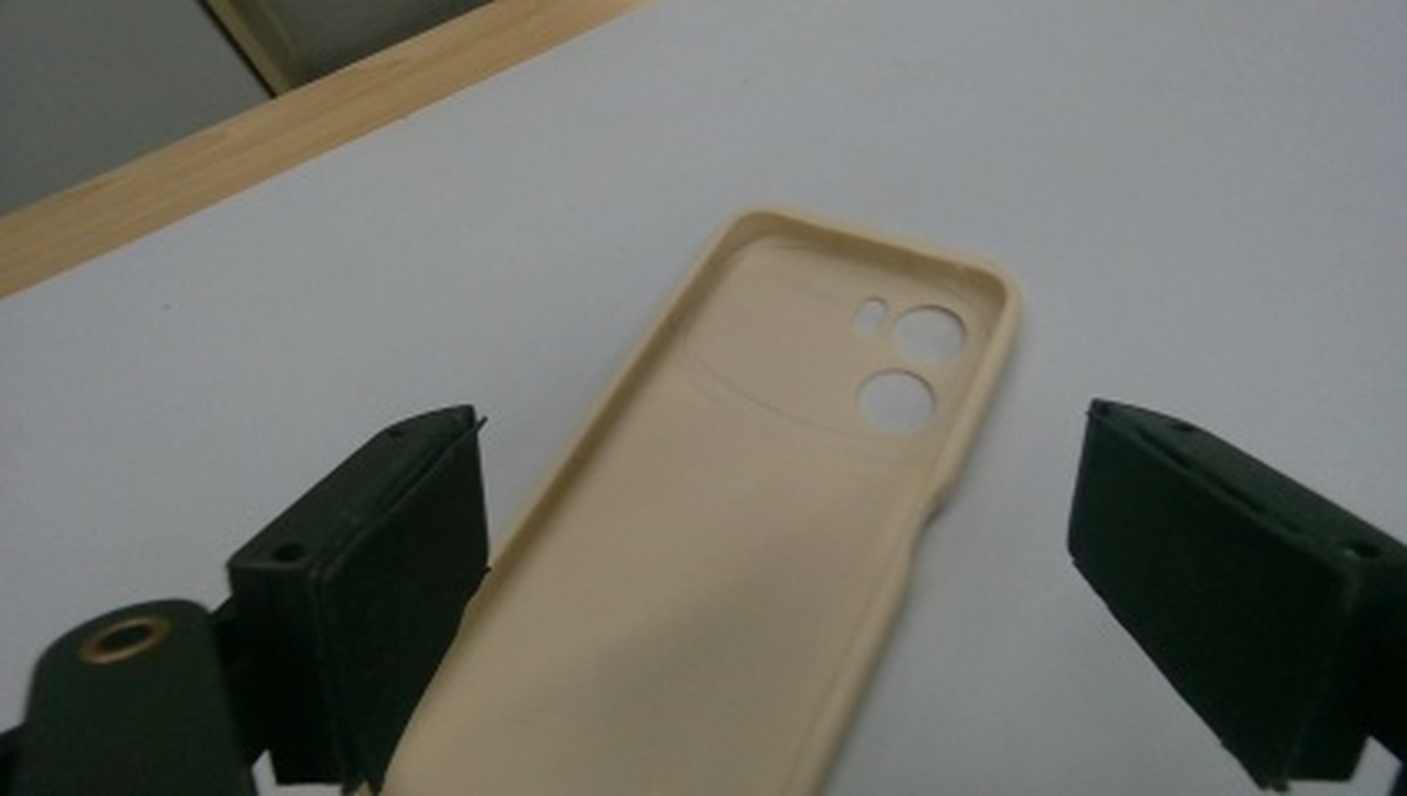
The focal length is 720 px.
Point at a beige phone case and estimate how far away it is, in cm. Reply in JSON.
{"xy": [658, 668], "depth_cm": 14.6}
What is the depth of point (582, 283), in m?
0.207
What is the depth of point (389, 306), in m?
0.214
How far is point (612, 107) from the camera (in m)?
0.251
